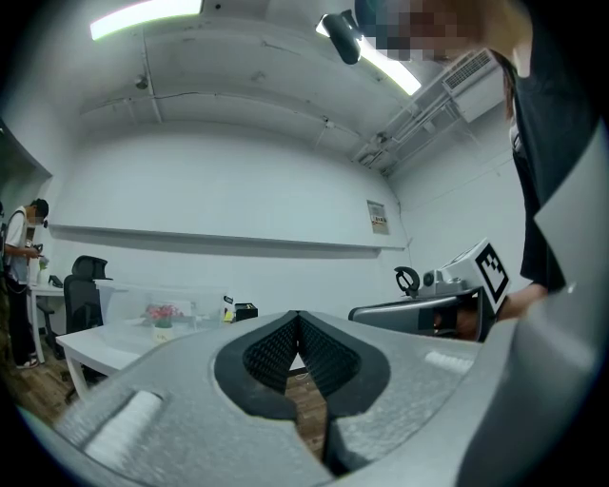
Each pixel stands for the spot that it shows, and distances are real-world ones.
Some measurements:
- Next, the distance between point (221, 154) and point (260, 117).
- They're about 0.77 m apart.
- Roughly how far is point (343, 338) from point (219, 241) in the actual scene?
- About 1.52 m.
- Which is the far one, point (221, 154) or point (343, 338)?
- Point (221, 154) sits farther back.
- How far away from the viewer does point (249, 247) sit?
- It's about 1.44 m away.
